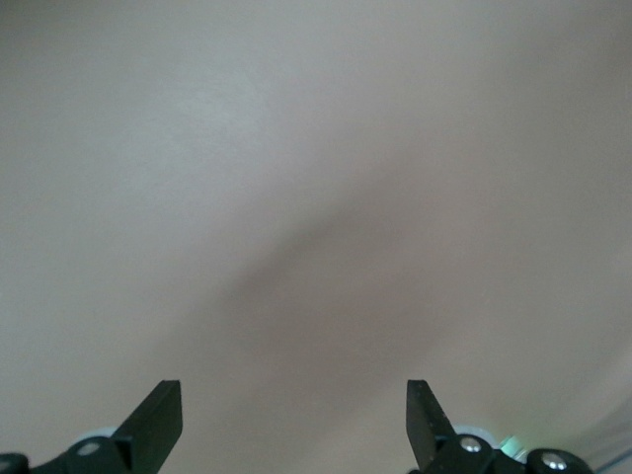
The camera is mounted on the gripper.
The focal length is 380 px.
Query: I want to know how far point (170, 295) is from the camera.
Result: 43.7 cm.
Query: Quick one: depth of point (510, 287)?
Result: 53.7 cm.
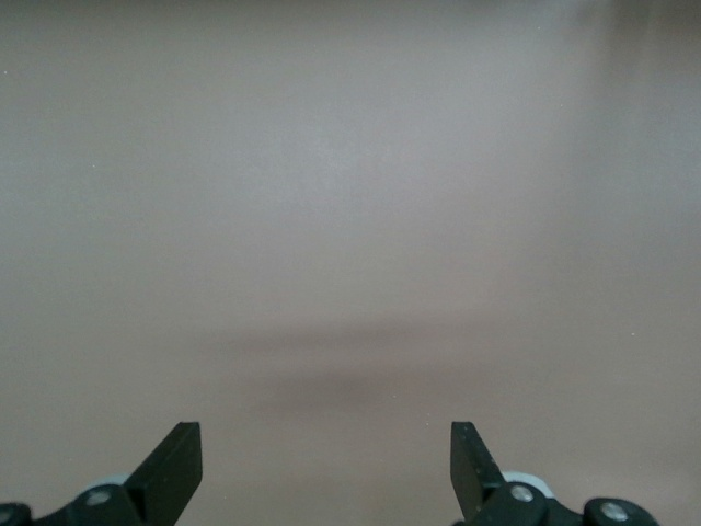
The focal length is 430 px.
Query: I want to know how far point (344, 224) is from the camera.
Result: 60.9 cm.
Query: Quick one: depth of point (420, 175)?
Result: 60.3 cm.
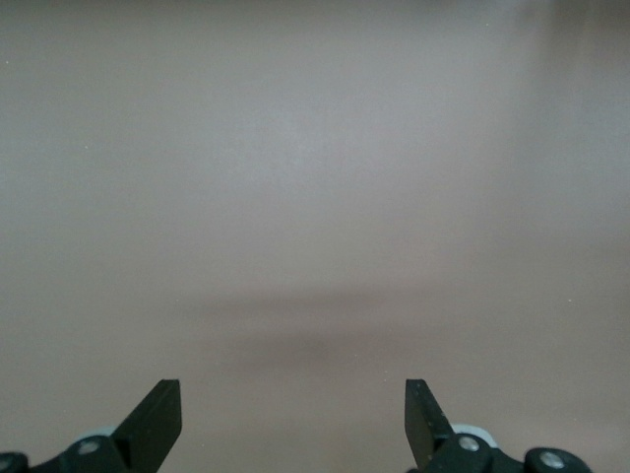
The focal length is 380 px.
Query: I want to know how far point (294, 368) is from the camera.
Result: 63.4 cm.
Query: Quick one: depth of point (148, 217)?
Result: 60.6 cm.
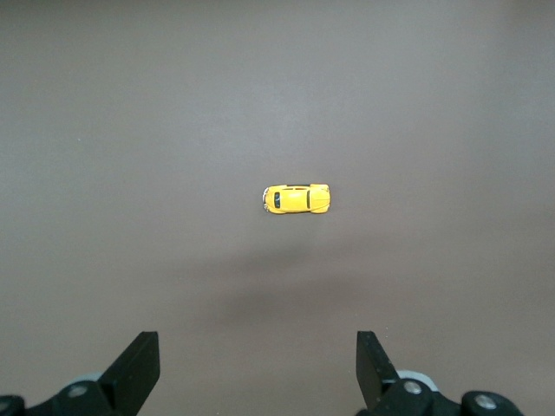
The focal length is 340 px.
Query: I want to know how far point (402, 195) is from the camera.
Result: 56.9 cm.
Query: Quick one: depth of point (491, 311)?
Result: 60.2 cm.
